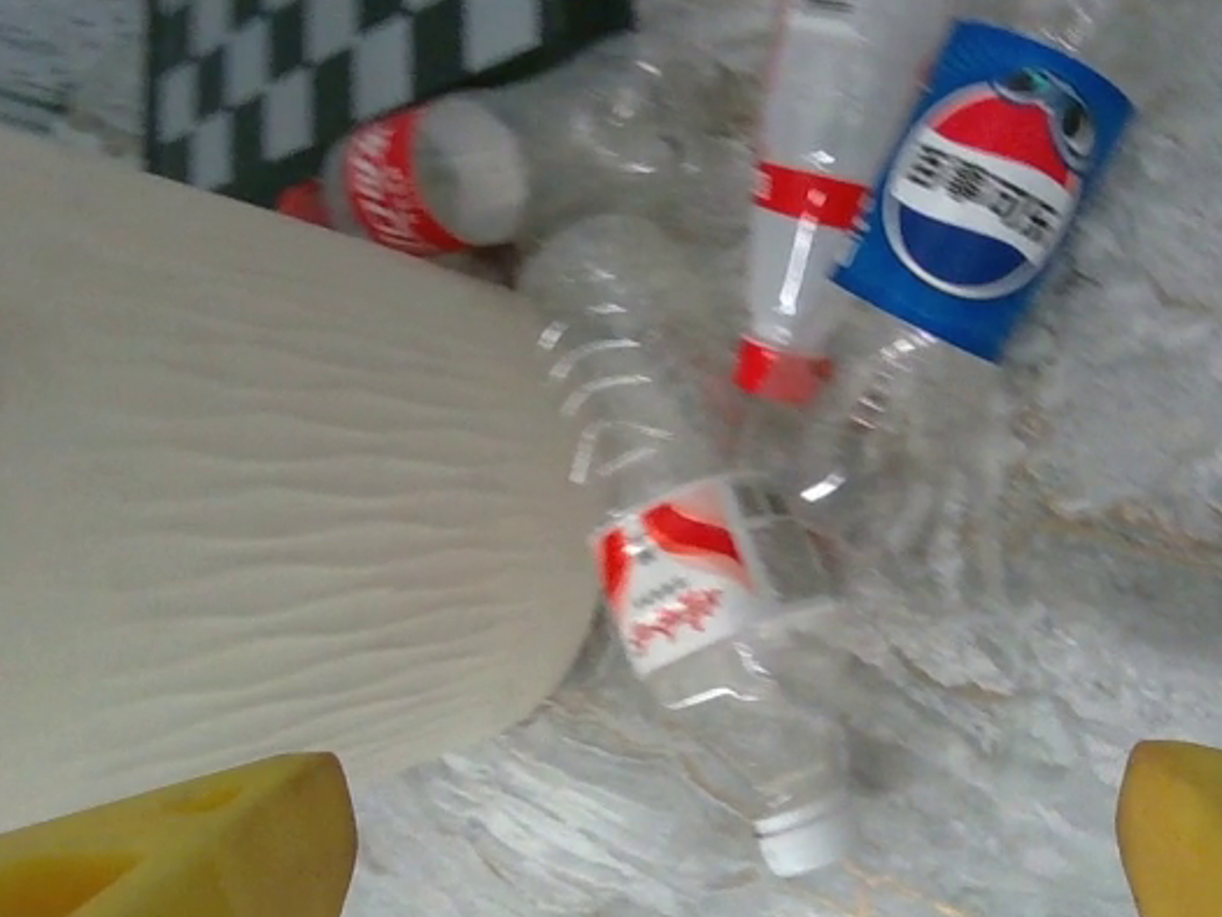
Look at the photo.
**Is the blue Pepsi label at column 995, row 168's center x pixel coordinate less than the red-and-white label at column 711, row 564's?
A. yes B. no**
B. no

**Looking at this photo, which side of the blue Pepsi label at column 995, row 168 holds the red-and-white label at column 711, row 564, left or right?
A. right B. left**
B. left

